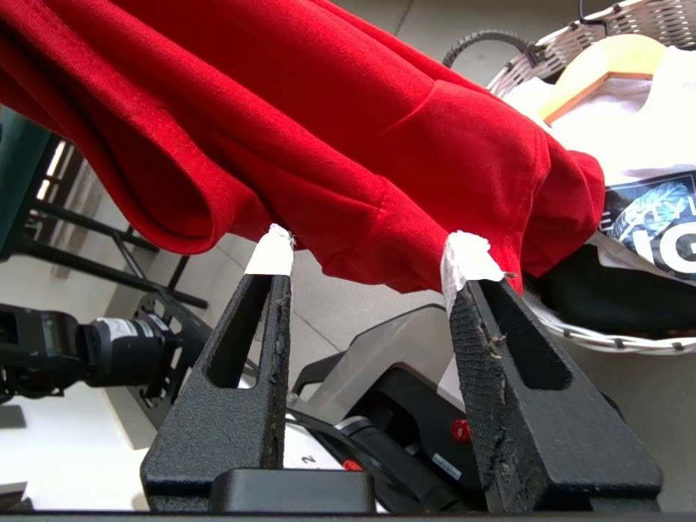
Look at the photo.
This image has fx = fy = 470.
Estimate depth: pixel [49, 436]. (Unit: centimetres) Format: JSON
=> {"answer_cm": 124.4}
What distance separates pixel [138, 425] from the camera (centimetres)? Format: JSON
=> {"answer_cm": 143.1}
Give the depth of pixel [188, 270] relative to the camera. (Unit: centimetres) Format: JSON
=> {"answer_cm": 148.8}
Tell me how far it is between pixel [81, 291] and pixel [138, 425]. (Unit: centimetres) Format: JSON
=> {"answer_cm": 49.1}
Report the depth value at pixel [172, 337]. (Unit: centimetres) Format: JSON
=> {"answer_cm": 60.6}
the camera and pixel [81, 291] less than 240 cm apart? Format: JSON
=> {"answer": true}
